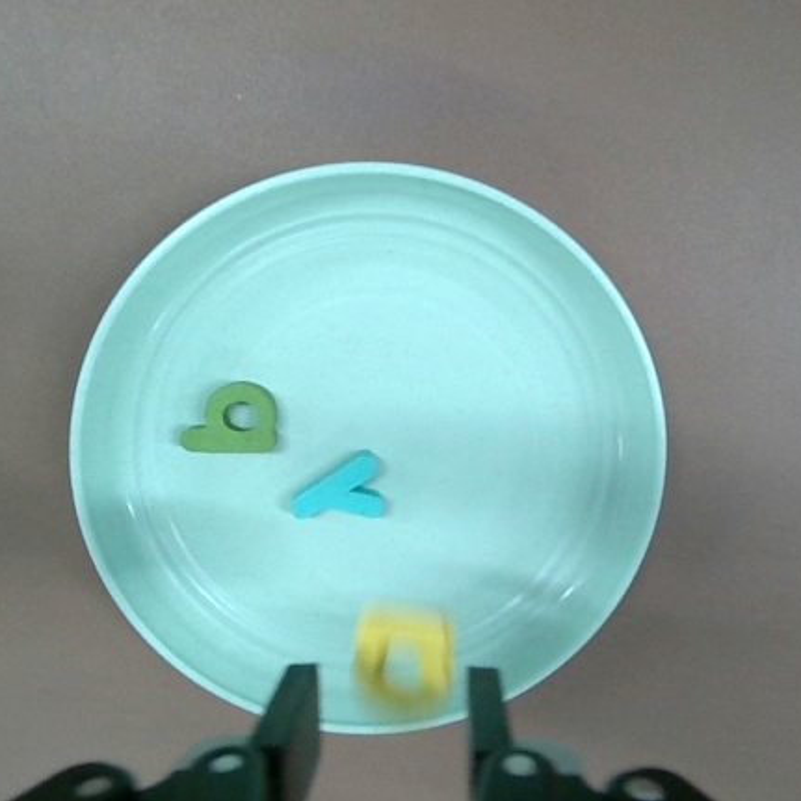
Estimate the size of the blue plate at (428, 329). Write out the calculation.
Physical size ≈ 19.6 cm
Edge pixels: (71, 448), (664, 448)
Apparent size = 664 - 71 = 593 px
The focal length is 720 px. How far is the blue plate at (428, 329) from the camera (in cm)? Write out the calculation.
Depth = focal length * physical size / apparent size = 720 * 19.6 / 593 = 23.8 cm
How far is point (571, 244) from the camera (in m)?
0.23
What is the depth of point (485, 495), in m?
0.27
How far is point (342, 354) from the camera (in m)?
0.25
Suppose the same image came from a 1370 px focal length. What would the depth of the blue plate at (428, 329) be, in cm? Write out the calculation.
Depth = focal length * physical size / apparent size = 1370 * 19.6 / 593 = 45.3 cm
